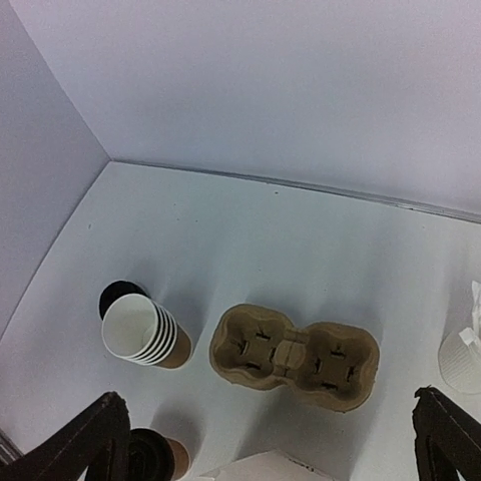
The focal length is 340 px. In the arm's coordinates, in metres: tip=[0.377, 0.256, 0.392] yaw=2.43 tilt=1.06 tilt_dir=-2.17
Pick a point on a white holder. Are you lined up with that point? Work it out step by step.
White holder: at (470, 363)
Where the gripper would land if lowered straight down: (329, 434)
Offset right in the image ≈ 0.172 m
Offset up in the image ≈ 0.056 m
Image right, in the arm's axes = (cos(yaw), sin(yaw)) = (cos(2.43), sin(2.43)) = (-0.757, 0.653)
Image up, in the arm's axes = (-sin(yaw), cos(yaw)) = (-0.653, -0.757)
Move = offset right * image right + offset up * image up = 0.172 * (-0.757, 0.653) + 0.056 * (-0.653, -0.757) = (-0.167, 0.070) m
Goal = tip + move = (0.377, 0.256) + (-0.167, 0.070) = (0.210, 0.326) m
Length of the move = sqrt((-0.167)^2 + 0.070^2) = 0.181 m
Lined up (within 0.02 m)? 0.181 >= 0.02, so no
